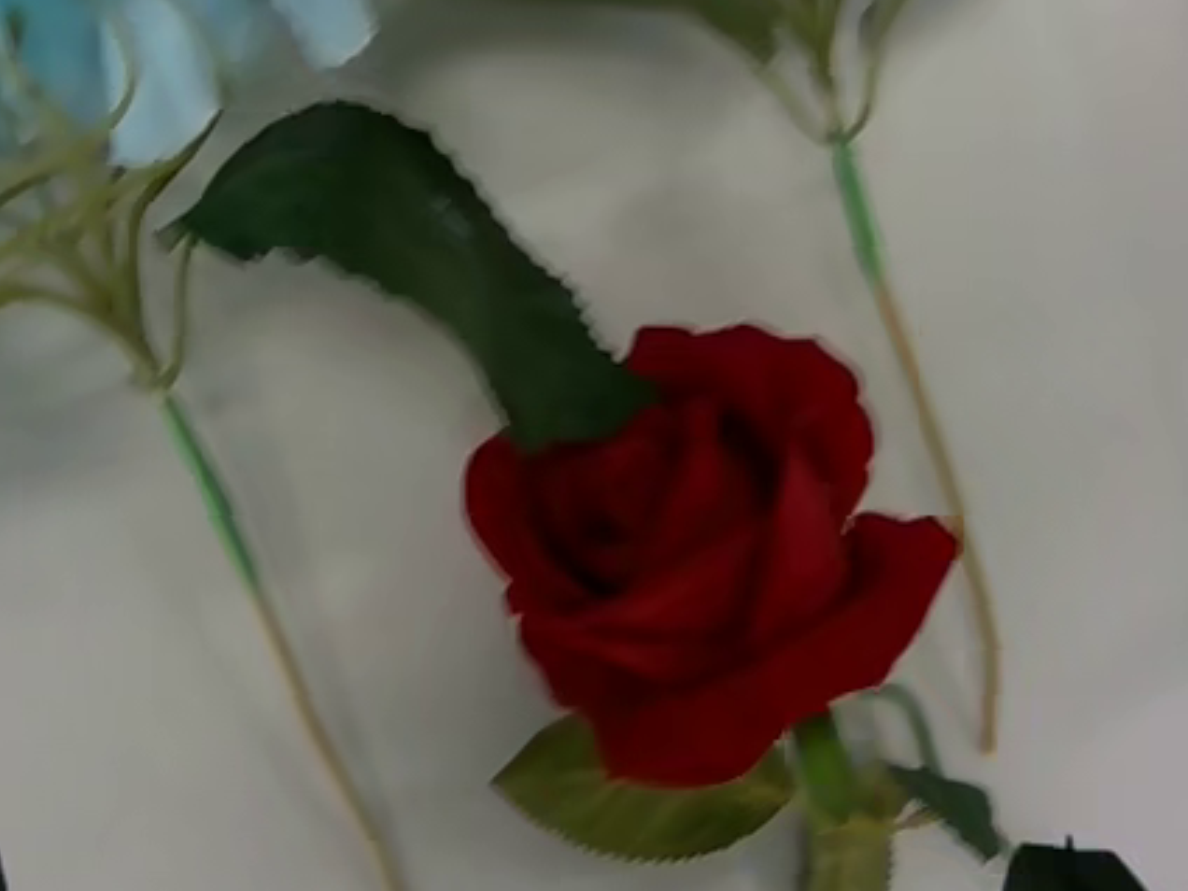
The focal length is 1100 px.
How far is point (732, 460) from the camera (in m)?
0.202
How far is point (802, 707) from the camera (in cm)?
19.9
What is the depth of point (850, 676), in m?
0.200
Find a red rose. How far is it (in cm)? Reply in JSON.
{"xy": [710, 547], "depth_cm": 19.2}
